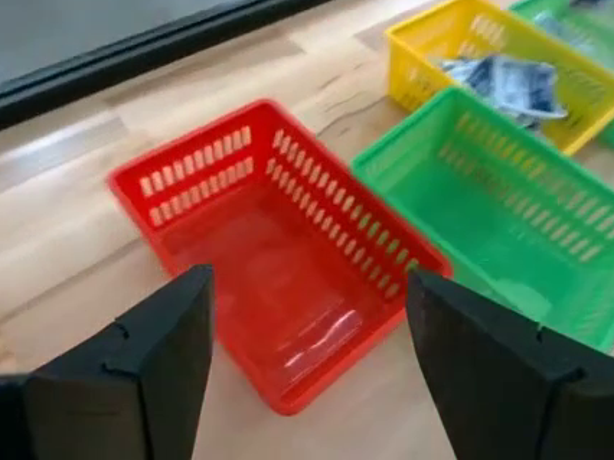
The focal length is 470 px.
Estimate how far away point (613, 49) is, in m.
0.456
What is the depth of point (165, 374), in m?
0.070
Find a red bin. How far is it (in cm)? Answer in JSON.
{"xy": [277, 251], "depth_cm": 32.0}
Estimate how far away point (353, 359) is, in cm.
23.3
